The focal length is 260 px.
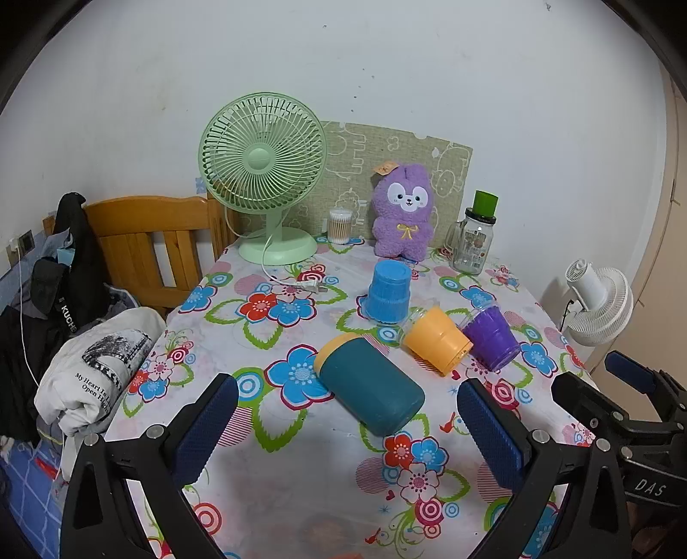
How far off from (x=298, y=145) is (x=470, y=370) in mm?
419

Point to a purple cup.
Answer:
[493,338]

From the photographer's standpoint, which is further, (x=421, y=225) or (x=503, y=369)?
(x=421, y=225)

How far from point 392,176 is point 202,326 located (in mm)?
479

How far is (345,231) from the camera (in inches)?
23.97

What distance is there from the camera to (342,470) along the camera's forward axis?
20.9cm

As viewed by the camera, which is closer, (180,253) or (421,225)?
(421,225)

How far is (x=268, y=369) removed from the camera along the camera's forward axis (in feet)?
0.985

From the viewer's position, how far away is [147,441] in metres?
0.056

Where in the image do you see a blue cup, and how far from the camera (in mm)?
[386, 293], 359 mm

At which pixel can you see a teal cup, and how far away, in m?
[371, 385], 0.238 m

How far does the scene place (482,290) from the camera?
50.3 centimetres

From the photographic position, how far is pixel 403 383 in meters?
0.241

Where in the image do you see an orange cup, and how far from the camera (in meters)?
(437,339), 0.299 meters

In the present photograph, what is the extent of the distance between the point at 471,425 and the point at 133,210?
84.8 centimetres

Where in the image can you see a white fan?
[599, 301]

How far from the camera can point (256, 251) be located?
51.2 cm

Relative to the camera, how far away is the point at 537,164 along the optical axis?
0.522 meters

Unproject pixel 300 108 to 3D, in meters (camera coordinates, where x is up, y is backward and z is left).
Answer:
(0.300, -0.331, 0.071)

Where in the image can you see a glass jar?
(472, 245)

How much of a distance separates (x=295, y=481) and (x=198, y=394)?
148mm

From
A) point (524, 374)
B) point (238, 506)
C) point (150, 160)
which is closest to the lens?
point (238, 506)

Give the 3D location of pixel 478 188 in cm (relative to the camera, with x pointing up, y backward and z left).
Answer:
(28.9, -58.3, -34.5)
